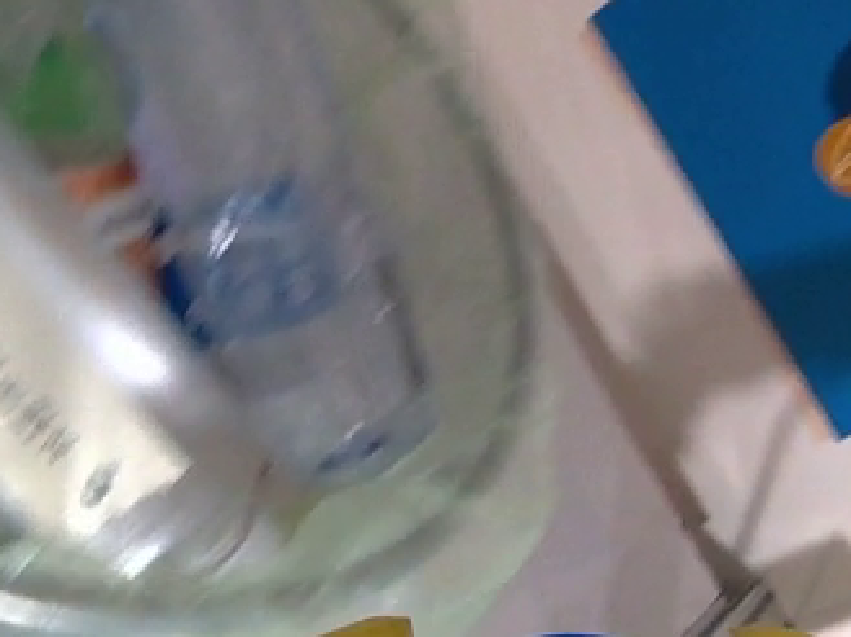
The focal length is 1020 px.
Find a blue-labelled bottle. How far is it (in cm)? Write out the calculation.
Pixel: (280, 255)
Edges: (145, 186), (343, 118)
Span in the image = √((343 - 145)² + (186 - 118)²) = 209 px
Physical span ≈ 5.7 cm
Depth = focal length · physical span / span in the image = 1020 · 5.7 / 209 = 27.8 cm
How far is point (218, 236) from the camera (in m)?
0.27
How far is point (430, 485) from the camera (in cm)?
25.4
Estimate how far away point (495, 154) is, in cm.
36.4
